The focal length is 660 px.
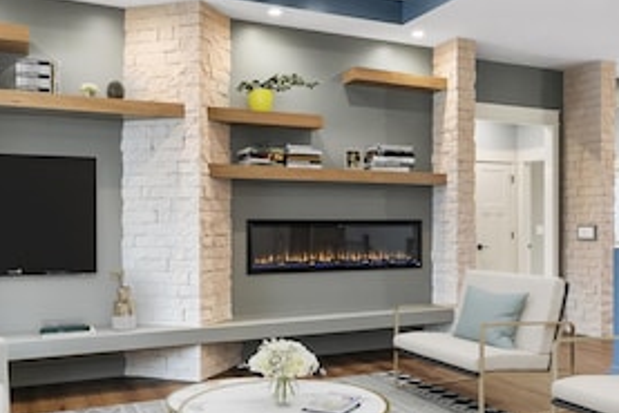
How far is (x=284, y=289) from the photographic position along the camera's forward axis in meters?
5.73

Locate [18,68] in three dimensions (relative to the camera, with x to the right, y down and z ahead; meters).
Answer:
(-2.02, -0.96, 4.83)

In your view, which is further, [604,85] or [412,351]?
[604,85]

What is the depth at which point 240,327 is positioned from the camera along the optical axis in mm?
5166

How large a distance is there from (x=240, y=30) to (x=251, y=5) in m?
0.43

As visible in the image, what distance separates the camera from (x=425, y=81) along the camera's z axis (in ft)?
19.9

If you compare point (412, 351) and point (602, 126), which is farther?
point (602, 126)

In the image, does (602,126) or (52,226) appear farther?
(602,126)

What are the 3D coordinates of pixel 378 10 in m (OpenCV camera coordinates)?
(0.60, -1.66, 5.66)

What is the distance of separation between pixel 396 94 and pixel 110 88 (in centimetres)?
258

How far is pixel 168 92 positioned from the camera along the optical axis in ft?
17.1

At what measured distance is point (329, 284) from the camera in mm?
5895

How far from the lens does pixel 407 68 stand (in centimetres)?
630

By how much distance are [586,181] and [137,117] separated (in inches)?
176

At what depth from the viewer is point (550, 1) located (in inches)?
196

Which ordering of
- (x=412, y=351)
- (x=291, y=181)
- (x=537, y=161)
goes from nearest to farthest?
(x=412, y=351) < (x=291, y=181) < (x=537, y=161)

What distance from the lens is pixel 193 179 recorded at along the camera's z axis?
5102 mm

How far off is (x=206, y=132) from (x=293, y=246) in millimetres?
1299

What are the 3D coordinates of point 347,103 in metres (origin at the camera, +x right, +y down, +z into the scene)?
(0.36, -0.92, 6.00)

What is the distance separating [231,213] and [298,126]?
91 centimetres

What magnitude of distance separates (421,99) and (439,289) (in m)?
1.82

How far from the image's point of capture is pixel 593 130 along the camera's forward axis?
6.68 metres

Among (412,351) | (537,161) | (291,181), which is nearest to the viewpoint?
(412,351)
